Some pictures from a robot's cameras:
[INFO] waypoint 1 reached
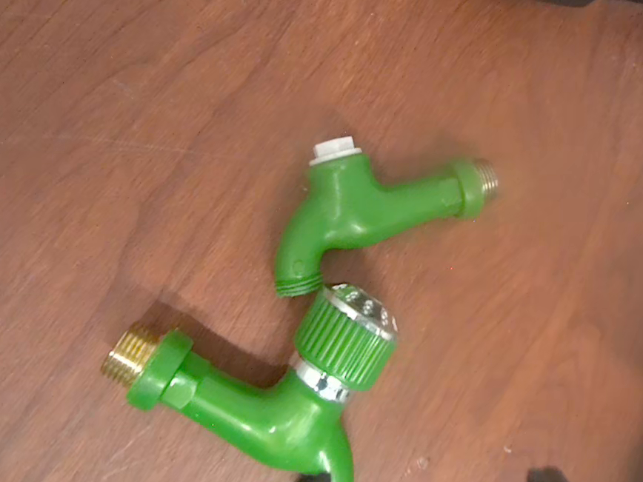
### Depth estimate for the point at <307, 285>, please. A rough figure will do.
21 cm.

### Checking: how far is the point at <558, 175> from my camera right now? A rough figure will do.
25 cm.

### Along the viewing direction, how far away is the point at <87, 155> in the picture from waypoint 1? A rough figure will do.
22 cm.

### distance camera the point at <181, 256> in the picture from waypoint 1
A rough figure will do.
22 cm.

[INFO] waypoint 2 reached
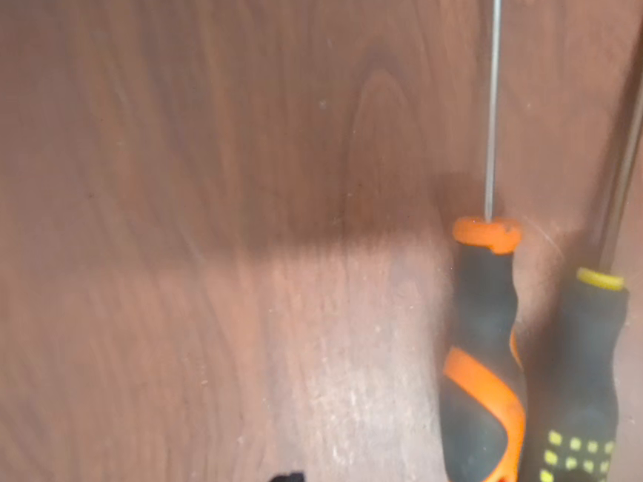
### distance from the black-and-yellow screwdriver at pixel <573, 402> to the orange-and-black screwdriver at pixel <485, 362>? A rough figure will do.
3 cm.

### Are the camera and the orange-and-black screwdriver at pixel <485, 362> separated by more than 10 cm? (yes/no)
Yes.

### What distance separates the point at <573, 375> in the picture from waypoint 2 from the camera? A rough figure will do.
14 cm.

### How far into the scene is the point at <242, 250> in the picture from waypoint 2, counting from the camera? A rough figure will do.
17 cm.

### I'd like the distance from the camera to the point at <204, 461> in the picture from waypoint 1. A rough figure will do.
22 cm.

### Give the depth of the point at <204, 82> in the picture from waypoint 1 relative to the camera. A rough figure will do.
23 cm.

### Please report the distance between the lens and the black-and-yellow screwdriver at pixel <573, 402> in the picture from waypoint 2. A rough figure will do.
14 cm.

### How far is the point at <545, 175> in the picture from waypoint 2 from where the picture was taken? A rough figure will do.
14 cm.

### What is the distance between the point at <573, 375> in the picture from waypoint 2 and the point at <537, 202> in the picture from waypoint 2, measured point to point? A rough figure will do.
5 cm.

